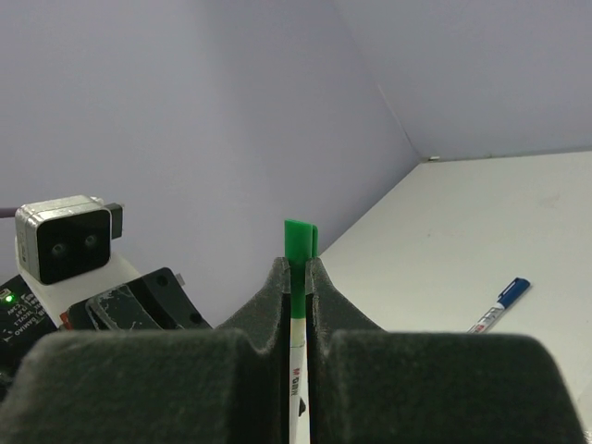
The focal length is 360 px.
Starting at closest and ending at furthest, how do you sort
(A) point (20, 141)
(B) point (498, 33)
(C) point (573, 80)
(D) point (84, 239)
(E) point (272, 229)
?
(D) point (84, 239)
(C) point (573, 80)
(B) point (498, 33)
(A) point (20, 141)
(E) point (272, 229)

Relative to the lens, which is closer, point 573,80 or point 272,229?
point 573,80

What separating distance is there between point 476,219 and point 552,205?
0.334ft

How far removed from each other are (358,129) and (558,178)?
42.1 centimetres

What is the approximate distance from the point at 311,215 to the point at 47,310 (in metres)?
0.633

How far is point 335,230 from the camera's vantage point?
832 millimetres

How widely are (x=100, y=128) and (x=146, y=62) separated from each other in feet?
0.471

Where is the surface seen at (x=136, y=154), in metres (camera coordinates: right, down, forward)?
(-0.302, -0.133, 0.659)

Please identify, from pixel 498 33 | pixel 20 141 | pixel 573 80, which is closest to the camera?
pixel 573 80

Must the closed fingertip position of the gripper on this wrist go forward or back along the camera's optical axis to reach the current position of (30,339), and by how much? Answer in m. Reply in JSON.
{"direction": "forward", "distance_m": 0.077}

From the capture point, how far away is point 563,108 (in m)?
0.548

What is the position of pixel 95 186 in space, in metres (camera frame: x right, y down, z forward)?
(-0.368, -0.072, 0.641)

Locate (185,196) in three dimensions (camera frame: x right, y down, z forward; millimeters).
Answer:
(-226, -59, 702)

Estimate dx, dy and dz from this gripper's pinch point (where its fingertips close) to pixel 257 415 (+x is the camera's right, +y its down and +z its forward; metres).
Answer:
(-0.005, 0.012, -0.096)

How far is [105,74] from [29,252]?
0.547 m

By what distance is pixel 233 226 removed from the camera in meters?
0.745

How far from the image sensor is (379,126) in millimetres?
846

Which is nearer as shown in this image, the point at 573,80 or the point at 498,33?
the point at 573,80

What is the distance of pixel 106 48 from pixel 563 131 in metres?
0.771

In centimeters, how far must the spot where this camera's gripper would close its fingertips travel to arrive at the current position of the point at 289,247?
0.9

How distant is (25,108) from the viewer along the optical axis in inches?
22.96

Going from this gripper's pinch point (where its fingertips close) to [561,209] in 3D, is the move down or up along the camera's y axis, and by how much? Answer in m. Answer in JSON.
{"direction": "up", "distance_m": 0.038}

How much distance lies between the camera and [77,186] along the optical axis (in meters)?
0.630

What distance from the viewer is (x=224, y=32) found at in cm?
68.9

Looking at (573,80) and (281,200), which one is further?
(281,200)

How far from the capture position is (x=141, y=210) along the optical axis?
0.675m

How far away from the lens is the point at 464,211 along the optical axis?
59.1cm
